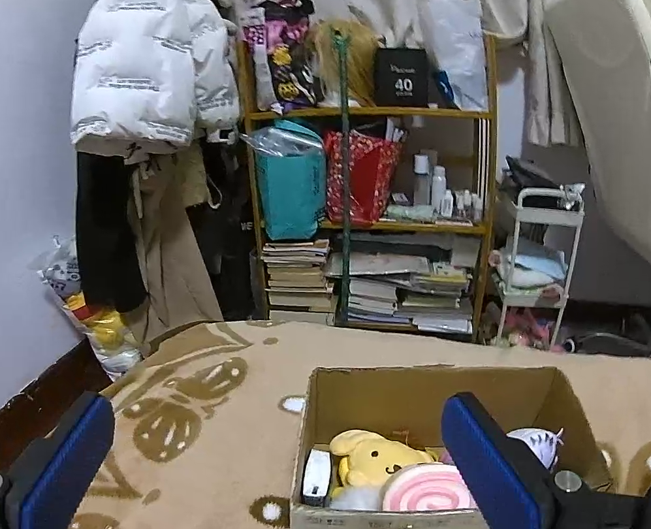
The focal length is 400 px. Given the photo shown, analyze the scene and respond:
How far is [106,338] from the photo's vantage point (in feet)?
3.546

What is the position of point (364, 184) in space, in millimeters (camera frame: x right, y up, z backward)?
(108, 220, -1097)

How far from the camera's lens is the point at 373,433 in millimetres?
358

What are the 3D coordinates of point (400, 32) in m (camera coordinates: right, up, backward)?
(0.237, 0.677, -1.030)

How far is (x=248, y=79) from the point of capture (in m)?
1.019

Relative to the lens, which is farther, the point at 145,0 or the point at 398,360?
the point at 145,0

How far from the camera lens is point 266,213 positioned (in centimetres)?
113.6

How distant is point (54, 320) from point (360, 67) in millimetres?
1199

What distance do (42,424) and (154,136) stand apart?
975 millimetres

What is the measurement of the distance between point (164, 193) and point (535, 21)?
1246 mm

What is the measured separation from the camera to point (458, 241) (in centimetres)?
119.5

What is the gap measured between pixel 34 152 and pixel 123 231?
40.8 cm

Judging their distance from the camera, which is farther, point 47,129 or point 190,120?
point 47,129

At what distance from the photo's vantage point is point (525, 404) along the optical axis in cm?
35.5

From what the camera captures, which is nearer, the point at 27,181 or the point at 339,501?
the point at 339,501

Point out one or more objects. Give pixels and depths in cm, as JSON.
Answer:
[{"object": "pink swirl roll cushion", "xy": [426, 489], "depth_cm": 25.3}, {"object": "small white cart", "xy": [539, 259], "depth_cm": 102.4}, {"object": "yellow plush dog", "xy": [377, 458], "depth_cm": 32.5}, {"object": "cardboard box", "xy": [434, 390], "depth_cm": 35.2}, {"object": "cluttered shelf", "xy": [369, 219], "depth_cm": 113.7}, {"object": "purple-grey plush", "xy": [539, 438], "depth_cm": 26.4}]

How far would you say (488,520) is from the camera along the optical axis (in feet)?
0.247

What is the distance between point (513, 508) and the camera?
66 millimetres
